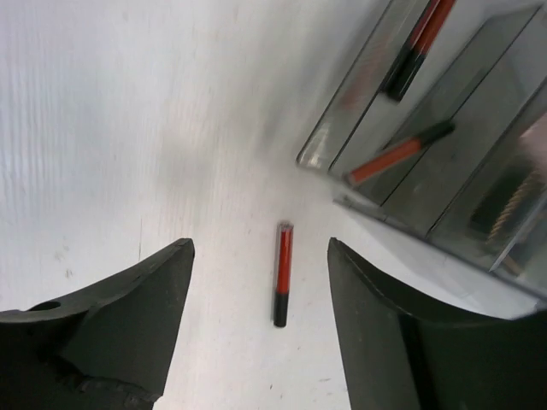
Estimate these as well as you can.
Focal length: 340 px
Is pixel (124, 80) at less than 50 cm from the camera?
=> Yep
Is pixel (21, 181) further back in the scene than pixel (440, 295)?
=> Nope
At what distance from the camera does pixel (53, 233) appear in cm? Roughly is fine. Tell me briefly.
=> Depth: 24 cm.
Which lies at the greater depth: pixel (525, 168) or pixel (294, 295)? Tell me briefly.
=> I think pixel (294, 295).
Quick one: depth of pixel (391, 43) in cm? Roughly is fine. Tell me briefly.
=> Close to 22 cm.
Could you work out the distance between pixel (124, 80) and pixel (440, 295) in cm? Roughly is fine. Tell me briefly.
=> Roughly 42 cm in a straight line.
